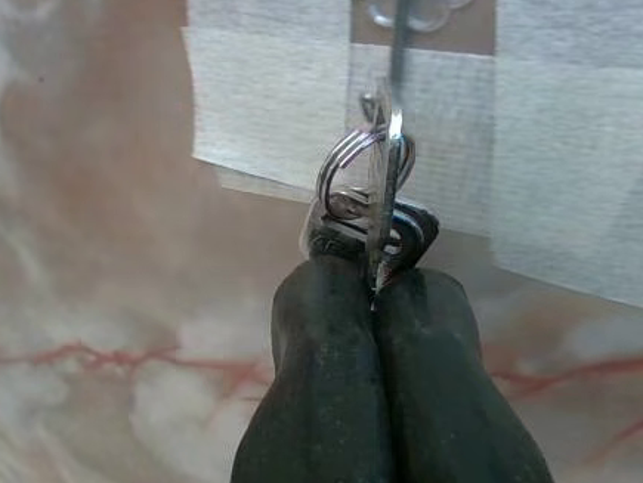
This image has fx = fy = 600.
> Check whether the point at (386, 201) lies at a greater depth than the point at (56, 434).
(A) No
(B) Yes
A
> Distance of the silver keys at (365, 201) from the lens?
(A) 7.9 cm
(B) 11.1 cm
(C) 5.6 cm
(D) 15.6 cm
B
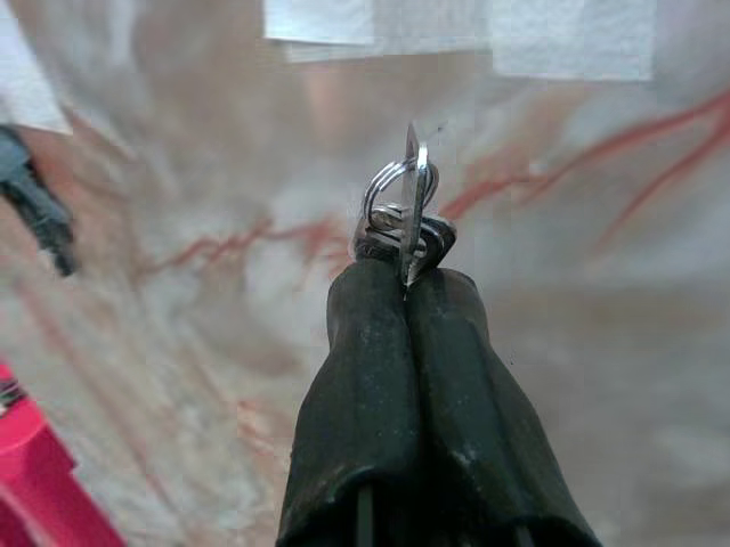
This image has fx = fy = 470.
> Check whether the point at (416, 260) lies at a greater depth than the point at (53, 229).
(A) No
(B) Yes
A
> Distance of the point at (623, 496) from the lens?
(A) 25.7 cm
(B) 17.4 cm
B
